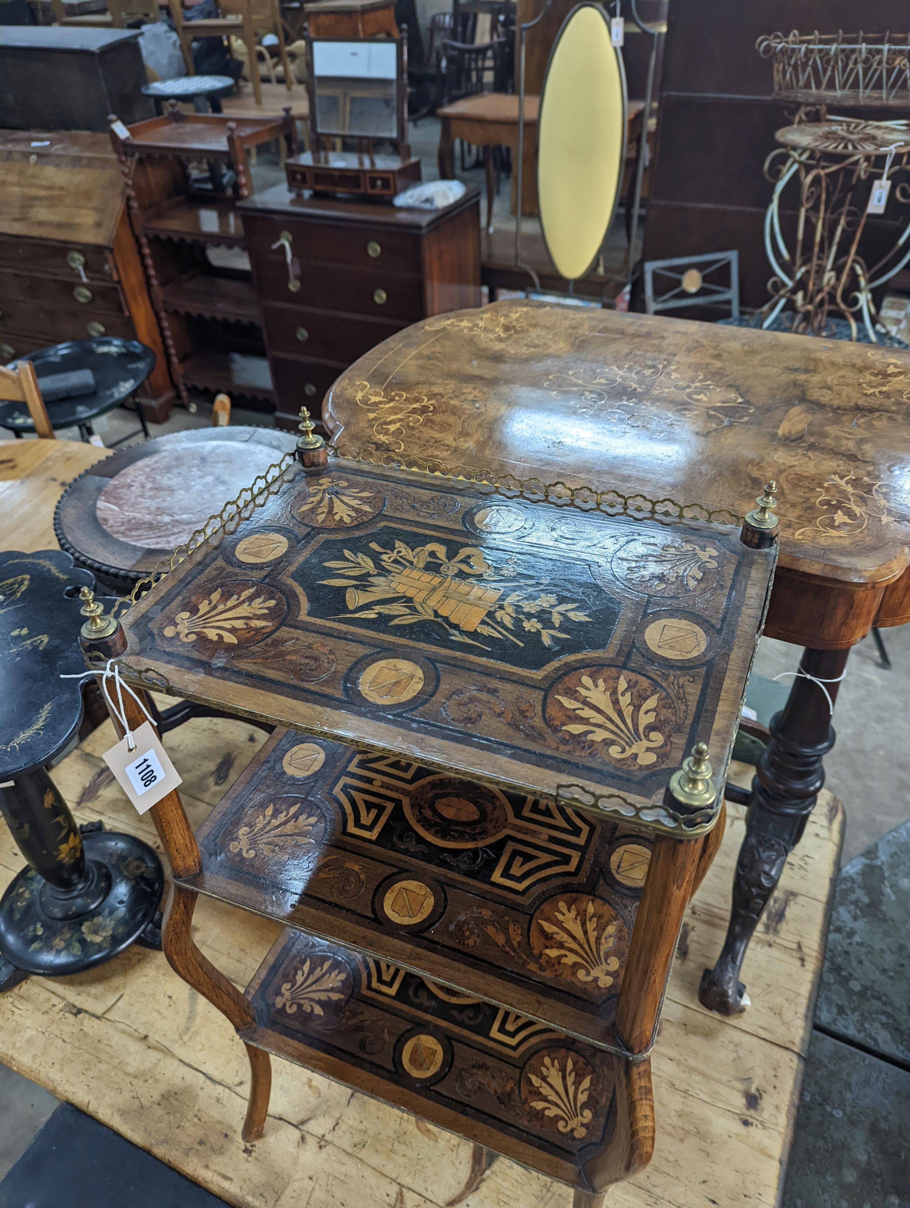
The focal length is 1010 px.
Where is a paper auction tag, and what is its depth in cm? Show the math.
Pixel: (143, 768)
Edges: (133, 731), (156, 803)
Size in pixels = √((156 − 133)² + (803 − 731)²) = 76 px
Actual size ≈ 4.5 cm
Depth = focal length × actual size / size in pixels = 1010 × 4.5 / 76 = 59.8 cm
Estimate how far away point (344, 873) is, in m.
0.725
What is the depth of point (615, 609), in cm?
62.0
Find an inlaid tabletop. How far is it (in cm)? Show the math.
Pixel: (466, 633)
Edges: (148, 595), (747, 662)
Size in pixels = √((747 − 148)² + (662 − 595)²) = 603 px
Actual size ≈ 36.3 cm
Depth = focal length × actual size / size in pixels = 1010 × 36.3 / 603 = 60.8 cm
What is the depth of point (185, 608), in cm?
63.0
